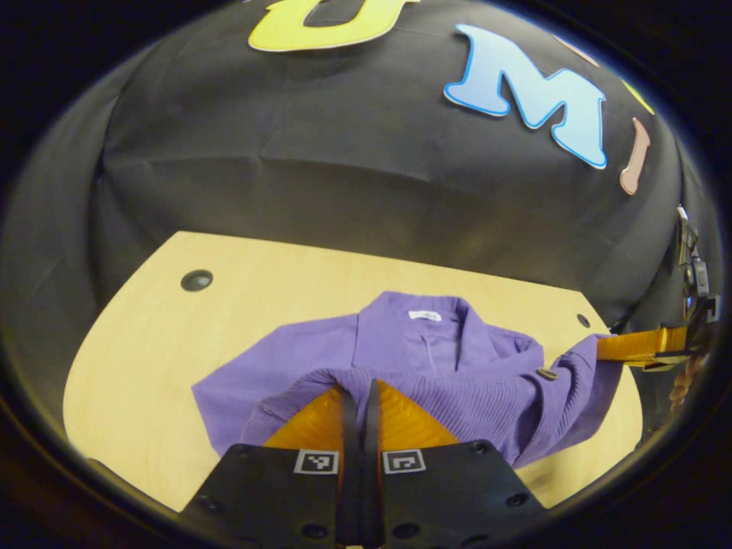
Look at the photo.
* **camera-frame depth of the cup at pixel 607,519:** Can't see any cup.
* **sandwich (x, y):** Not found.
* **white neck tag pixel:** 424,315
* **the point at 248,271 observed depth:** 38.4 cm.
